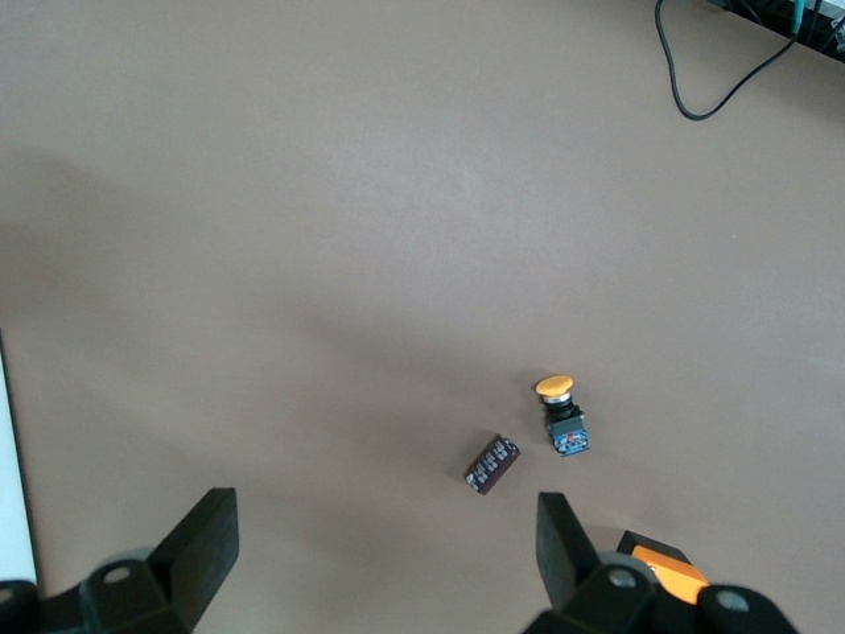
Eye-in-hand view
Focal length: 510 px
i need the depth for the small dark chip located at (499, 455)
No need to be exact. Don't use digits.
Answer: Twenty-one inches.
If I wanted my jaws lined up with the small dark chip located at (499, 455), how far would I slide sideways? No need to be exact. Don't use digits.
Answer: Right: four inches.
